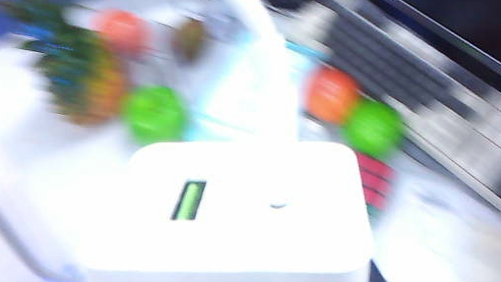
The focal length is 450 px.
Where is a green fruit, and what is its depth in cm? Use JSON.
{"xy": [373, 130], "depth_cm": 55.9}
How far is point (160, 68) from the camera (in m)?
0.638
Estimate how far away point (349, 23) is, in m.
0.703
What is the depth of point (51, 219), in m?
0.541
